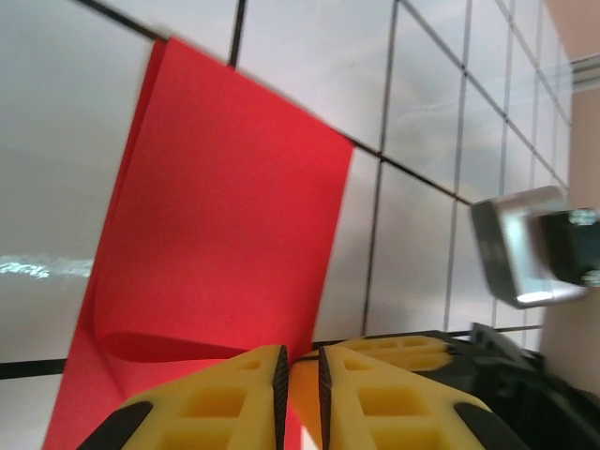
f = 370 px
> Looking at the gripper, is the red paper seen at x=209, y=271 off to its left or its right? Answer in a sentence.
Horizontally, the red paper seen at x=209, y=271 is offset from the gripper to the left.
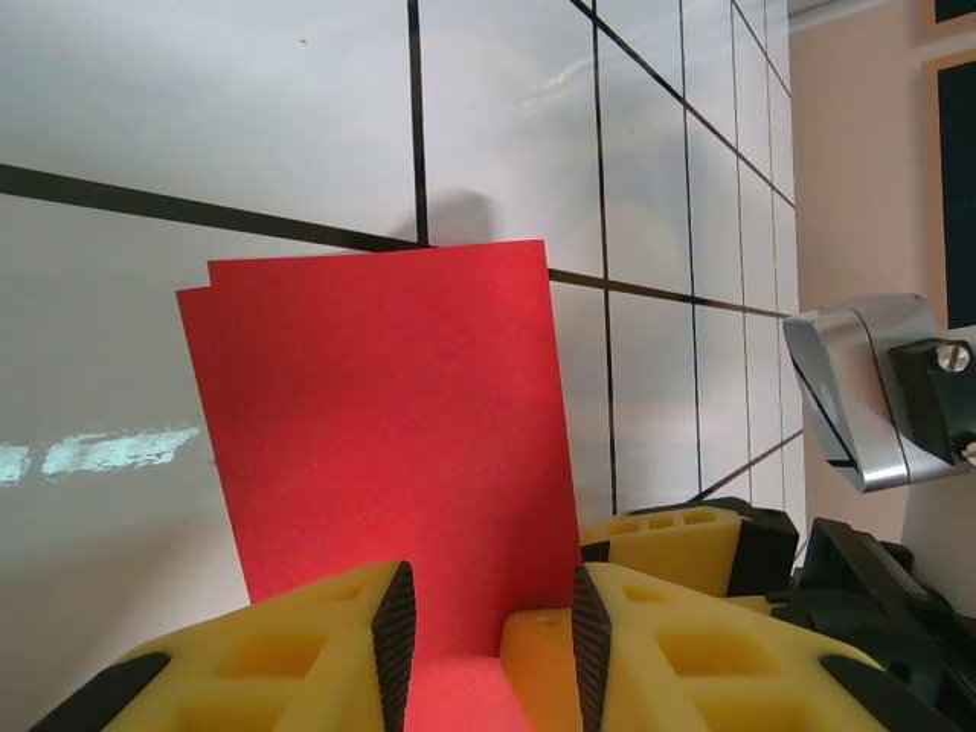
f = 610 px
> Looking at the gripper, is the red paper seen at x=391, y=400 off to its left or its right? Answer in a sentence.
Horizontally, the red paper seen at x=391, y=400 is offset from the gripper to the left.
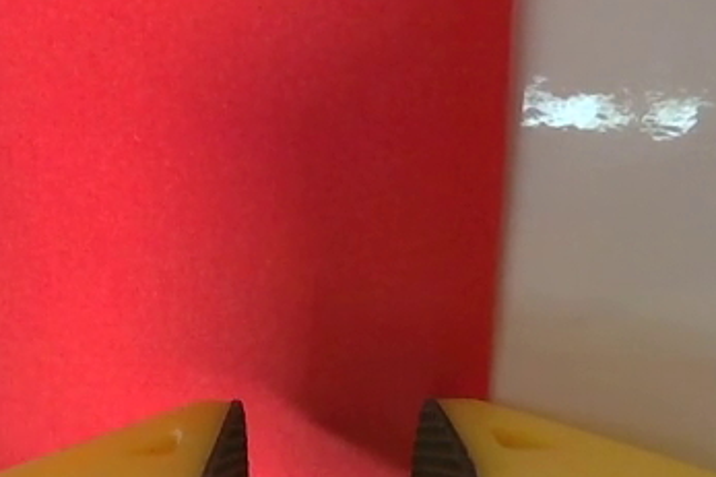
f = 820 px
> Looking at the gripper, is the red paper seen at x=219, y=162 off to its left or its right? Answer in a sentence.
Horizontally, the red paper seen at x=219, y=162 is offset from the gripper to the left.
